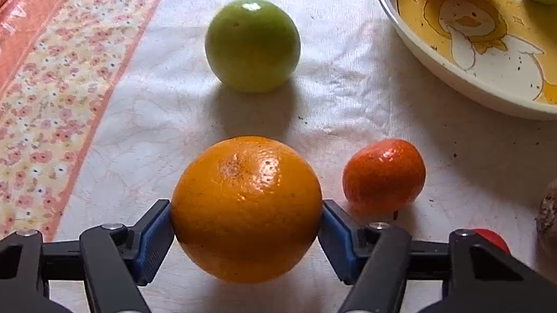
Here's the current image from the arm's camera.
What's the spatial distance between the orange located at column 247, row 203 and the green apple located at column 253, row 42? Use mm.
110 mm

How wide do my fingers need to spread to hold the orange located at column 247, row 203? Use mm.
50 mm

